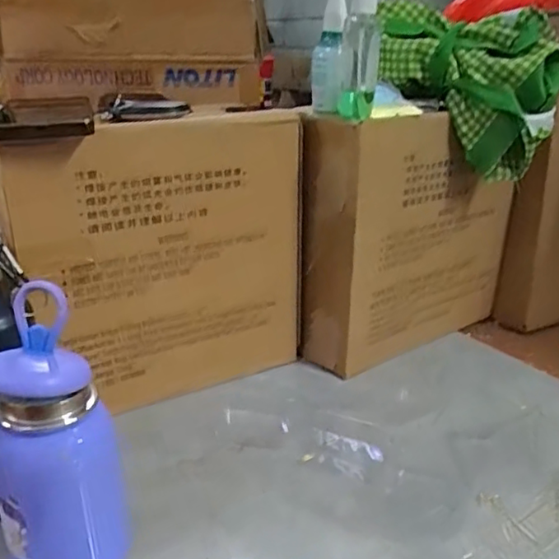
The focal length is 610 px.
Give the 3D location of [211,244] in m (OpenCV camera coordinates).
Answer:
(-0.067, -0.034, 0.596)

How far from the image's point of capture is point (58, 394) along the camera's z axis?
345 mm

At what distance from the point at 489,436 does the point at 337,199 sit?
0.27 m

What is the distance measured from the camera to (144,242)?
55.8 cm

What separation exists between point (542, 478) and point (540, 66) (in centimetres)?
38.6

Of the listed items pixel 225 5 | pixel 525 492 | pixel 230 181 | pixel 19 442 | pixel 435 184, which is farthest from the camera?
pixel 225 5

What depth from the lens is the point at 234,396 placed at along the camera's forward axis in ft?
2.03

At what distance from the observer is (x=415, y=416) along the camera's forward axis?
0.60 metres

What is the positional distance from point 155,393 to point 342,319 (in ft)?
0.68

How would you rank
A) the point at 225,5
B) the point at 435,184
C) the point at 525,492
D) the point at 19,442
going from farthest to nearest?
the point at 225,5 > the point at 435,184 > the point at 525,492 > the point at 19,442

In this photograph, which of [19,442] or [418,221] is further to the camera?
[418,221]

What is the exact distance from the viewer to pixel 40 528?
378 mm

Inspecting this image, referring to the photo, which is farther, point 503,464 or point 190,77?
point 190,77

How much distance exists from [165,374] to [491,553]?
0.34 metres

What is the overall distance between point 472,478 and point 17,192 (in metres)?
0.44

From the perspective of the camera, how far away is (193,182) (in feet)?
1.85

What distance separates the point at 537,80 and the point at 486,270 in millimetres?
255

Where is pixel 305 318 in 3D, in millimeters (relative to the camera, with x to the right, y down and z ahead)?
(29, 43, 682)

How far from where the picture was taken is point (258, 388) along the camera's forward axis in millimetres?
636

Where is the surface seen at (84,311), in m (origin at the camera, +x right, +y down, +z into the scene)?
(-0.176, 0.029, 0.548)

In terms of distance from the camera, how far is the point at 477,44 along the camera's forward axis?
0.63m

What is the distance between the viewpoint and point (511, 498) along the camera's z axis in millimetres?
492
